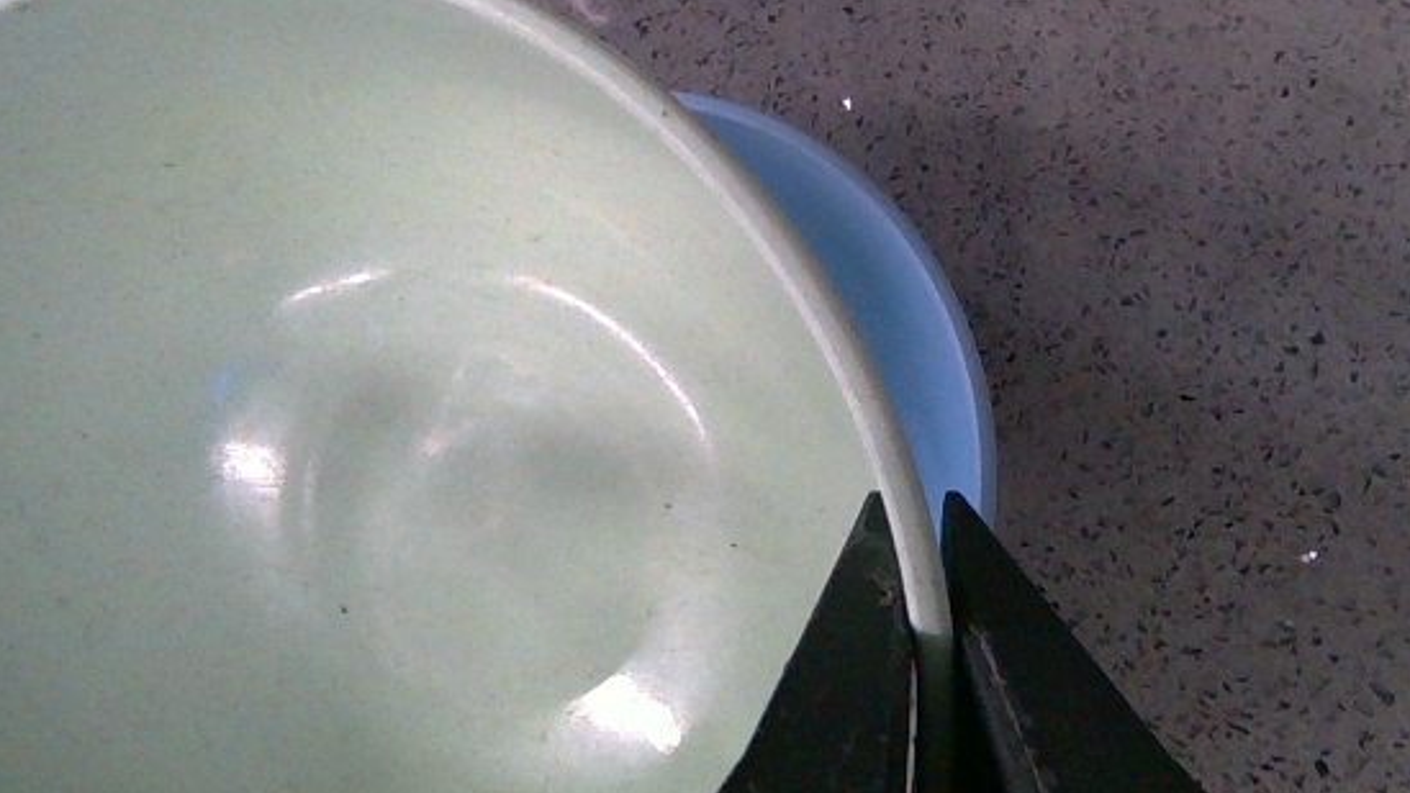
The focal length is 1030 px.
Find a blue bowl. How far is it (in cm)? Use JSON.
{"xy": [856, 229], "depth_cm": 16.3}
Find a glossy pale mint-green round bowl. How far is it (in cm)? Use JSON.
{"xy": [437, 434], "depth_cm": 14.1}
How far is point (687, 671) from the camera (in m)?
0.133
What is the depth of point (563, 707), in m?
0.138
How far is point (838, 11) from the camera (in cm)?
23.3
